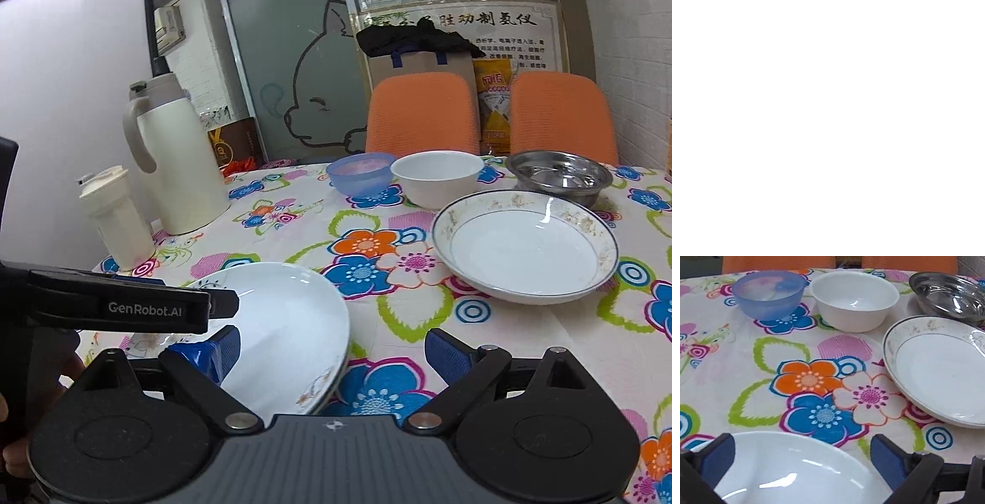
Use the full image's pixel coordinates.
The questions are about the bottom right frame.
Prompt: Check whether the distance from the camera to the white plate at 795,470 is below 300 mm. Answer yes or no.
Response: yes

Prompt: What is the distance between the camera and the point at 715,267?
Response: 135.8 cm

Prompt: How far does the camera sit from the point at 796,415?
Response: 25.6 cm

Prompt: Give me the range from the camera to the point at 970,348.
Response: 33.2 cm

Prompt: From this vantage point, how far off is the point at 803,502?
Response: 18.2 cm

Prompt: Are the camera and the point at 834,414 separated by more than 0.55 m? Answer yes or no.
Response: no

